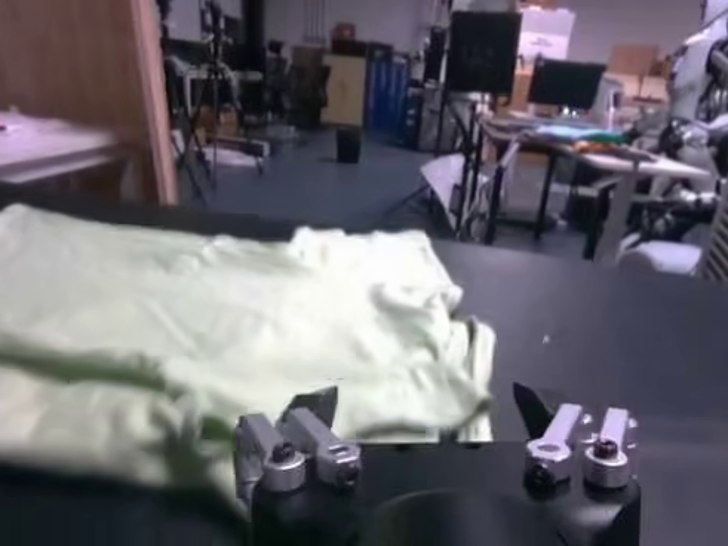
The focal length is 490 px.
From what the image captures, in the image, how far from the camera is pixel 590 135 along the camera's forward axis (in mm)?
1631

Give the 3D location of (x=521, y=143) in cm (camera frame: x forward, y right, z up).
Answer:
(202.2, 66.6, 54.9)

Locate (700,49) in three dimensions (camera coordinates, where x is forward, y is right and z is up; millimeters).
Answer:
(2167, 1585, 1053)

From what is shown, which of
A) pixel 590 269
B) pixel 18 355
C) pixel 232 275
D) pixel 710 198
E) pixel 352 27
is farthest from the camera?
pixel 352 27

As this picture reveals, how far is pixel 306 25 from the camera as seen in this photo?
7.394m

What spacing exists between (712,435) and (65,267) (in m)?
0.536

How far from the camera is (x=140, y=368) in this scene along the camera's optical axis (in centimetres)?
30.4

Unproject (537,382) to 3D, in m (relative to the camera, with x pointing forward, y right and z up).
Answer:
(0.348, 0.128, -0.080)

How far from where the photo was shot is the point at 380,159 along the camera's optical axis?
5.642 metres

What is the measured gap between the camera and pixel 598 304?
46.9 centimetres

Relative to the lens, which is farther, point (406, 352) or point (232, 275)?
point (232, 275)

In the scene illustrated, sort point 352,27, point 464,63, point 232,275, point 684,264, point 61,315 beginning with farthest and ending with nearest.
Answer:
point 352,27, point 684,264, point 464,63, point 232,275, point 61,315

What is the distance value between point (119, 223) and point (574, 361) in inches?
20.47

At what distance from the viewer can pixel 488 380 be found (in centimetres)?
33.4

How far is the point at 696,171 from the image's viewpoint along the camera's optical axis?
53.12 inches

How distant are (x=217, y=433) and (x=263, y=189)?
3.929m

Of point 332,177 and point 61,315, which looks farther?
point 332,177

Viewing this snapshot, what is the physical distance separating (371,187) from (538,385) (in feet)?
13.360

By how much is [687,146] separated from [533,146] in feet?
2.729

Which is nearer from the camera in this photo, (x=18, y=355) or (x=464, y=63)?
(x=18, y=355)

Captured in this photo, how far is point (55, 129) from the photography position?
113.4cm

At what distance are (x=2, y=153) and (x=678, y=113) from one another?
2.666 meters

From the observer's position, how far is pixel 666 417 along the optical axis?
314mm
